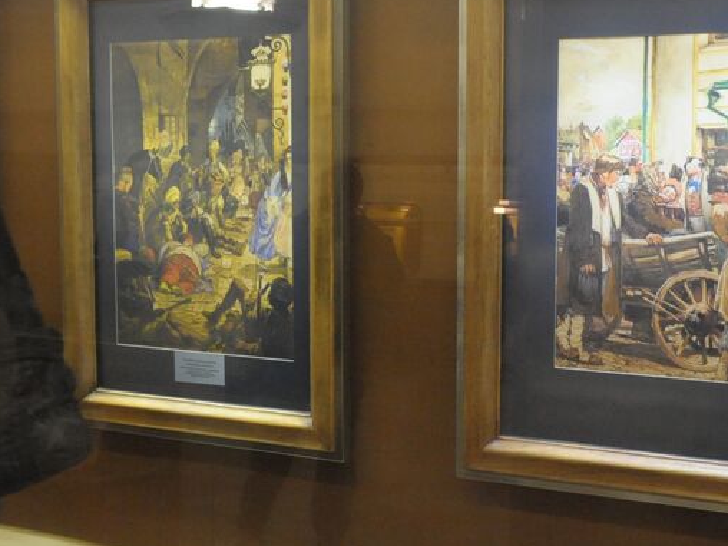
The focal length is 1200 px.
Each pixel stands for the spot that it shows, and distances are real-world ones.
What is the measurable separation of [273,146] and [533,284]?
1.50 ft

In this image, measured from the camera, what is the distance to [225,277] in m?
1.93

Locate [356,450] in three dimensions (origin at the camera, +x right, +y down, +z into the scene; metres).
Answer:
(-0.01, 0.28, 1.90)

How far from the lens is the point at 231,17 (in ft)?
6.09

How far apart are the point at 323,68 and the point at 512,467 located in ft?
2.17

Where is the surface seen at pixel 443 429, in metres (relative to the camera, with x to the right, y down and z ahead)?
(0.12, 0.24, 1.83)

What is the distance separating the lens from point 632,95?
5.42ft

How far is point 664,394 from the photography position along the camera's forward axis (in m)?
1.71

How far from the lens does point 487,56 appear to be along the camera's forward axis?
1.70 metres

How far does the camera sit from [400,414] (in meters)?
1.86

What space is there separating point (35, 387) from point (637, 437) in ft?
3.24

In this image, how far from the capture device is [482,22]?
170cm

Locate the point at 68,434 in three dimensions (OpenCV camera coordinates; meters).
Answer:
(-0.51, 0.28, 2.06)

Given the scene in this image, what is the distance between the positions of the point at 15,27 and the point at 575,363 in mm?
1046

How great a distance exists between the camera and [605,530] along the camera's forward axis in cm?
177

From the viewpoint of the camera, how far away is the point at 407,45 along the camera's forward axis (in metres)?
1.75

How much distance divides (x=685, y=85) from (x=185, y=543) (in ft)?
3.70

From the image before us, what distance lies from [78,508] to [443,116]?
968mm
